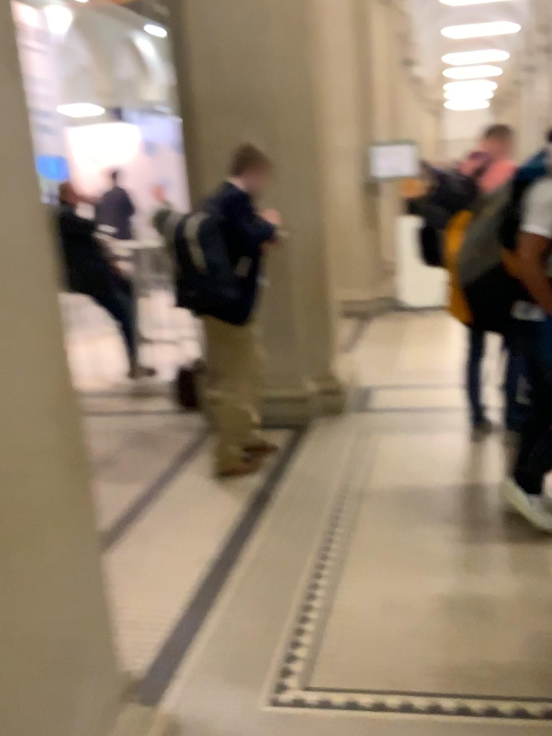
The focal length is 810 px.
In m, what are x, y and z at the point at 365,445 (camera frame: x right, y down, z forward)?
(0.52, 0.45, 4.61)

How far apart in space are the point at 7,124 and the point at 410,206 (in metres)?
2.99

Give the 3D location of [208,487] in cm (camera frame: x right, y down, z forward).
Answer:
(-35, 62, 422)

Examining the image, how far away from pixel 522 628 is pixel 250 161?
257cm

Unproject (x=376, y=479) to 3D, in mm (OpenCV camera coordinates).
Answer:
(518, 571, 4109)

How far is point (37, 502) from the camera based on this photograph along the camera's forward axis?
63.8 inches

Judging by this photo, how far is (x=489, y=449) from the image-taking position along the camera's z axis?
4376 mm

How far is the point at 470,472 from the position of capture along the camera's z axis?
4081mm

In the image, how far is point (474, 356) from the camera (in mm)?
4519

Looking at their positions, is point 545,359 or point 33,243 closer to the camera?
point 33,243

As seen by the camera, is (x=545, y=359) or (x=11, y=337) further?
(x=545, y=359)

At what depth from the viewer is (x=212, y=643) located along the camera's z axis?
2.71 meters

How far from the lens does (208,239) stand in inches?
153

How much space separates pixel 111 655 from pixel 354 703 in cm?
77

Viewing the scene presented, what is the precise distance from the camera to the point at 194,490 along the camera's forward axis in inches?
165

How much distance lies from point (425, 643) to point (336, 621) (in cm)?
34

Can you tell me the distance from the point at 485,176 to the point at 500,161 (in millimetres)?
112

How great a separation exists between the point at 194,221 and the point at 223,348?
67cm

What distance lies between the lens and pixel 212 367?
14.0ft

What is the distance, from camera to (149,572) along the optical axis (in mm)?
3280
